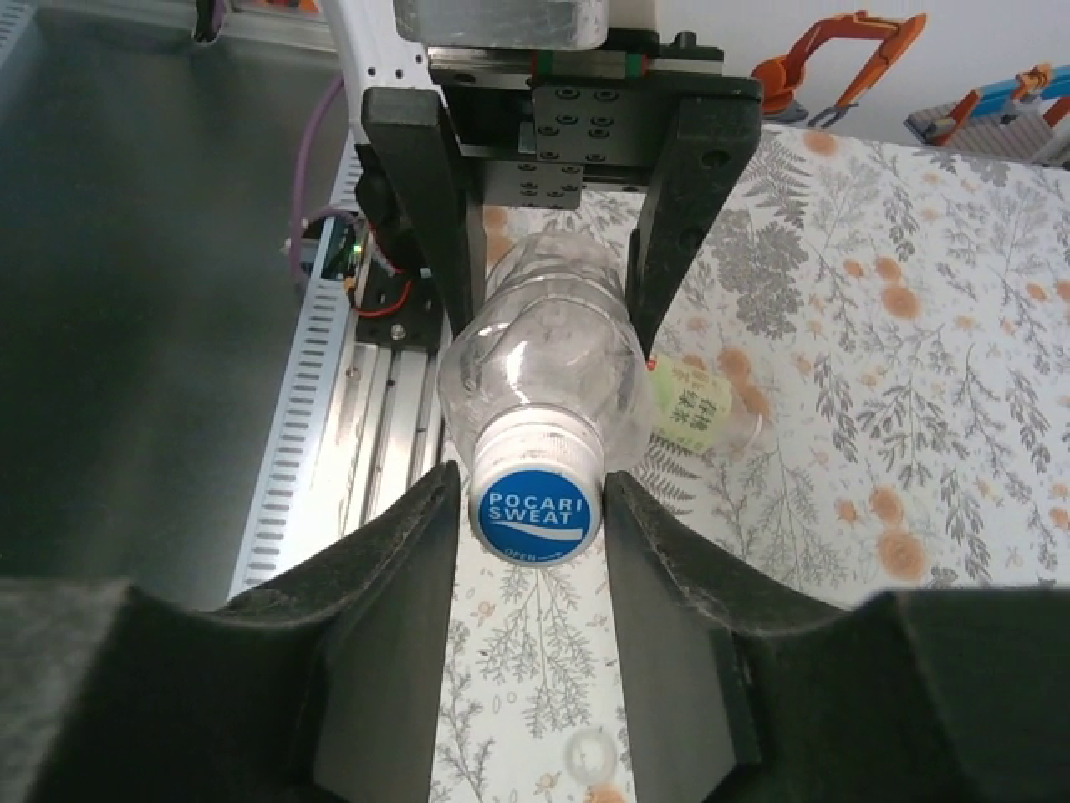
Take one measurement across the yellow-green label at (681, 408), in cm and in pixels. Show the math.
Physical size ~ 6.1 cm
Opposite edges: (669, 440), (697, 368)
Size in the image = sqrt((697 - 669)**2 + (440 - 368)**2) = 77 px
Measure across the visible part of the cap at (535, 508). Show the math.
Physical size ~ 3.5 cm
Opposite edges: (533, 564), (539, 407)
Size in the image = sqrt((539 - 533)**2 + (564 - 407)**2) = 157 px
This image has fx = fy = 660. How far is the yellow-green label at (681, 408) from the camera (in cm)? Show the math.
Depth = focal length * physical size / size in the image = 660 * 6.1 / 77 = 52.3 cm
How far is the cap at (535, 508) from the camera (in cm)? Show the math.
Depth = focal length * physical size / size in the image = 660 * 3.5 / 157 = 14.7 cm
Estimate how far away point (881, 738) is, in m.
0.036
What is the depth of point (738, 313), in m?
0.619
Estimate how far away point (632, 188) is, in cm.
25.2
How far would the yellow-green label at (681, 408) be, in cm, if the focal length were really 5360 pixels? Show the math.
Depth = focal length * physical size / size in the image = 5360 * 6.1 / 77 = 424.6 cm
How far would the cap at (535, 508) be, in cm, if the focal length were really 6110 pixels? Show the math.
Depth = focal length * physical size / size in the image = 6110 * 3.5 / 157 = 136.2 cm
